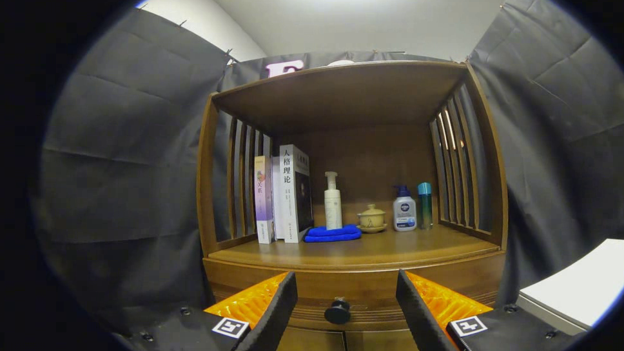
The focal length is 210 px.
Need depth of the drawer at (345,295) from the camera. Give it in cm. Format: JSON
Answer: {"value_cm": 26.0}
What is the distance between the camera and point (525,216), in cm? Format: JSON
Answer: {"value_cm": 57.3}
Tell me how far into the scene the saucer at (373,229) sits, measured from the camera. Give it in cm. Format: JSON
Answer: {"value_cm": 51.5}
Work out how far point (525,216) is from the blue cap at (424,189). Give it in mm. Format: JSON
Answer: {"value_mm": 689}
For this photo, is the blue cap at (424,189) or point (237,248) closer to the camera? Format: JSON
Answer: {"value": "point (237,248)"}
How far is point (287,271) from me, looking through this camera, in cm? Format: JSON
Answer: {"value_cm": 29.1}
